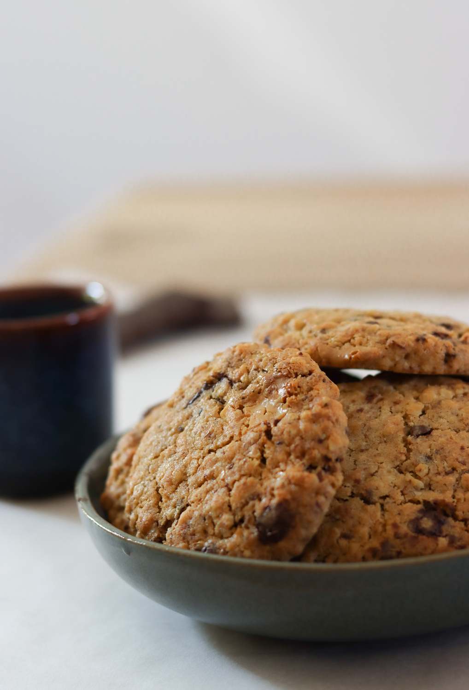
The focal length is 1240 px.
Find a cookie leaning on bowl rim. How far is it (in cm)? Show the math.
Position in the image: (241, 457)
Opposite edges: (143, 537), (328, 380)
Span in the image = sqrt((328 - 143)^2 + (537 - 380)^2) = 243 px
Physical span: about 7.8 cm
Depth = focal length * physical span / span in the image = 1240 * 7.8 / 243 = 39.8 cm
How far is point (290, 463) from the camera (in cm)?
38.2
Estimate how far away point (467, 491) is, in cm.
39.5
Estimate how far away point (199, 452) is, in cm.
41.1
